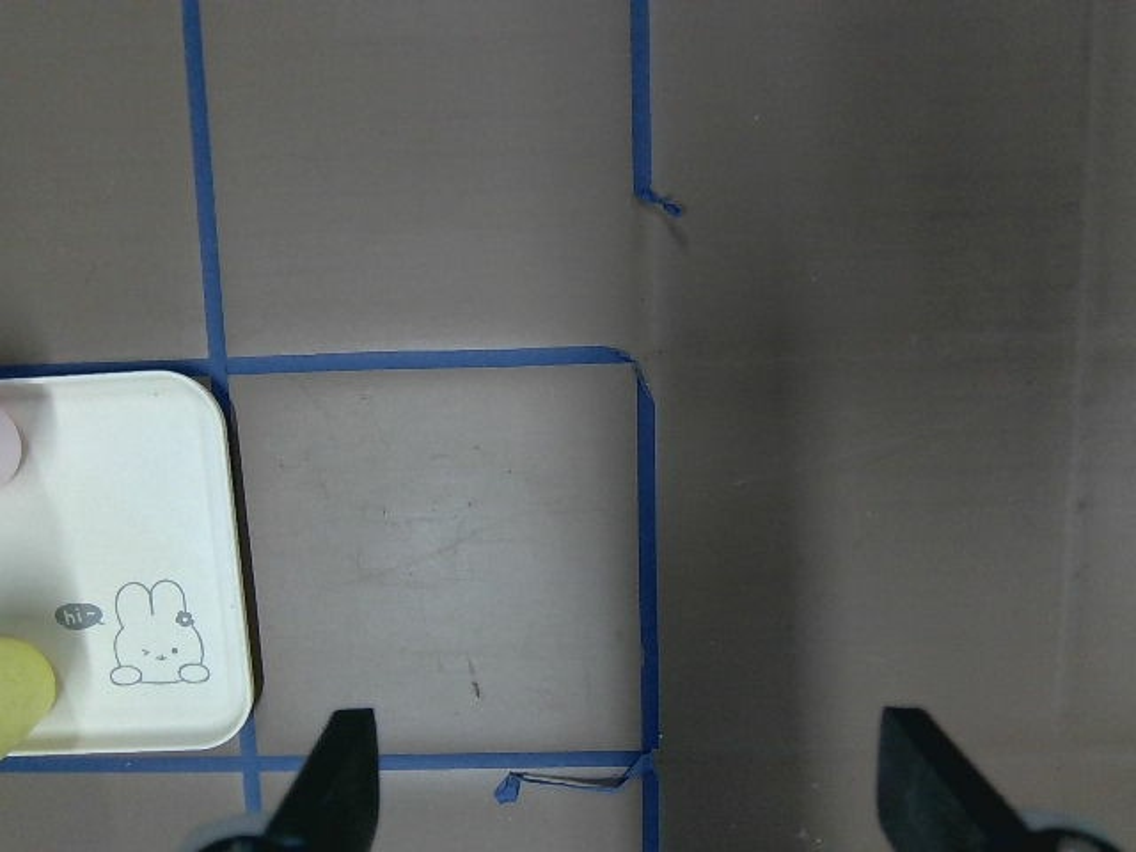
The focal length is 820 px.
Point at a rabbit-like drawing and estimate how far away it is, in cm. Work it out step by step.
Position in the image: (160, 648)
Edge pixels: (157, 583), (159, 682)
Size in the image = √((159 − 157)² + (682 − 583)²) = 99 px
Actual size ≈ 6.1 cm
Distance from the camera = focal length × actual size / size in the image = 820 × 6.1 / 99 = 50.5 cm
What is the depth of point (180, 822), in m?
0.502
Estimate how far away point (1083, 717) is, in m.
0.480
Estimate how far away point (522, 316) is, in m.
0.457
